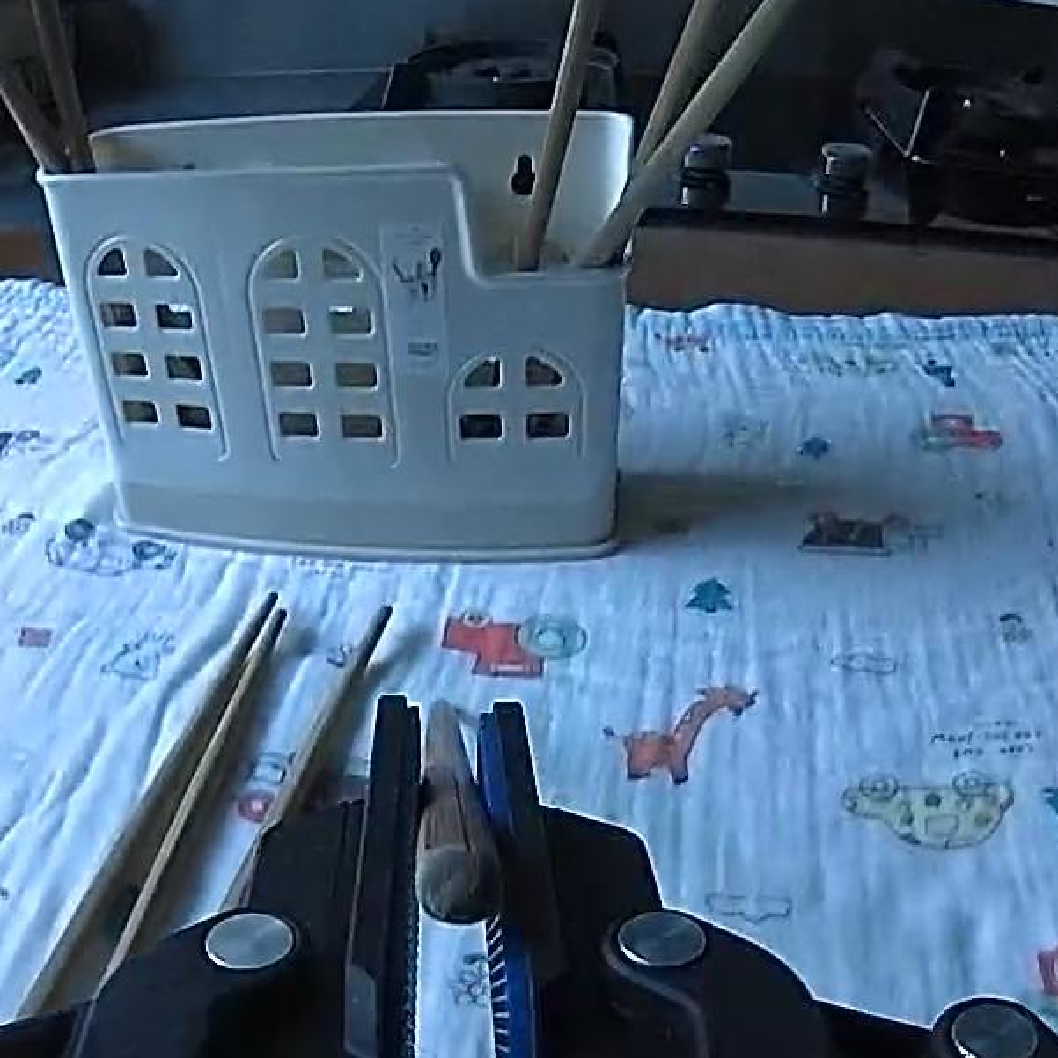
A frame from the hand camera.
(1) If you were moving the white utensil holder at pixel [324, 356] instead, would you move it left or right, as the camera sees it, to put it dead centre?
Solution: right
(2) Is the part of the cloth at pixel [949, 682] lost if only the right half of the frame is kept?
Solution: no
